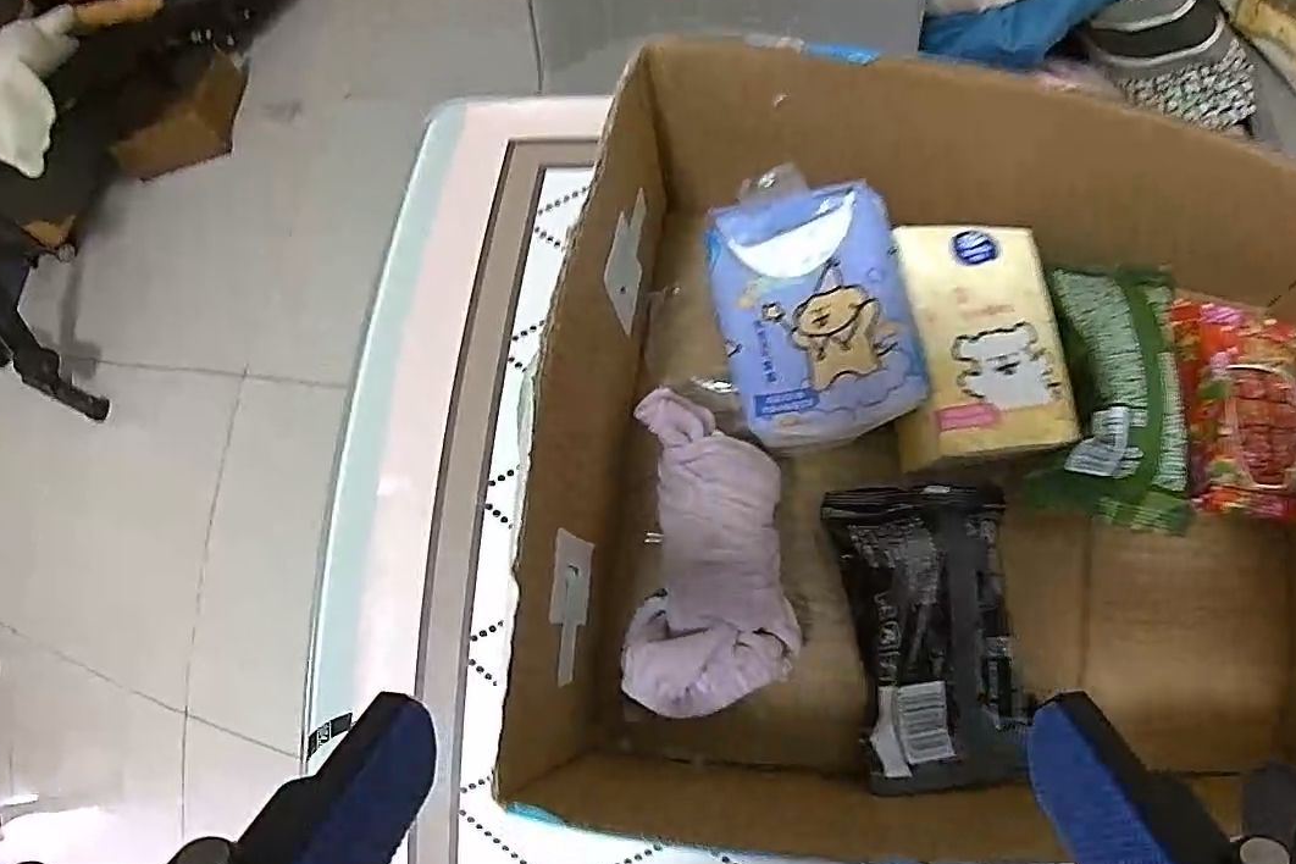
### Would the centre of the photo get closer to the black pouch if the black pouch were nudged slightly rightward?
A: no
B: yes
A

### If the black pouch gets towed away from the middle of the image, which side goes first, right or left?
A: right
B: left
A

